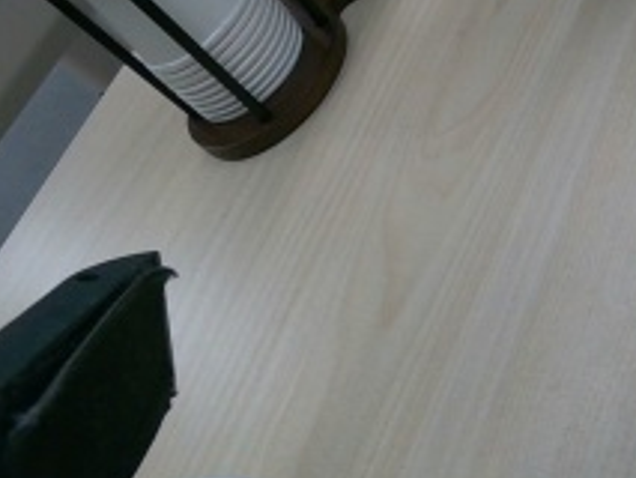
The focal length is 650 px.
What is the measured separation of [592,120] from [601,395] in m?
0.103

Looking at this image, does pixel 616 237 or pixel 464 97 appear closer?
pixel 616 237

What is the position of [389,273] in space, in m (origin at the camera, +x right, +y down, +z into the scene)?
(0.028, 0.013, 0.250)

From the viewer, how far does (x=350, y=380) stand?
235mm

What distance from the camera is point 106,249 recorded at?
0.392 m

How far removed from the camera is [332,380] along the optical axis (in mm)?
240

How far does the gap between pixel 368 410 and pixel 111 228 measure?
0.772 ft

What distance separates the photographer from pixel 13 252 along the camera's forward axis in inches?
18.42

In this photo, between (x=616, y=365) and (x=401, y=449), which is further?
(x=401, y=449)

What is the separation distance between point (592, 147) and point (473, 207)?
0.159ft

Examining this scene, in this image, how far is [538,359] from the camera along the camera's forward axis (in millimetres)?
194

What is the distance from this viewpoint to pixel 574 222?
21.0 centimetres

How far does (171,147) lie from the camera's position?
409mm

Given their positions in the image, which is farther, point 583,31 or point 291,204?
point 291,204

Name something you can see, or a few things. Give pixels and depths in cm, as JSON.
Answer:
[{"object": "holder", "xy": [267, 118], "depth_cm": 33.4}]

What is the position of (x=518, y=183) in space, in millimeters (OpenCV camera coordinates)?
(75, -21, 233)

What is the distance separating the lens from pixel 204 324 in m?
0.303

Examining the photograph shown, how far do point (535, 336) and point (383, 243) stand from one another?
8.0 cm
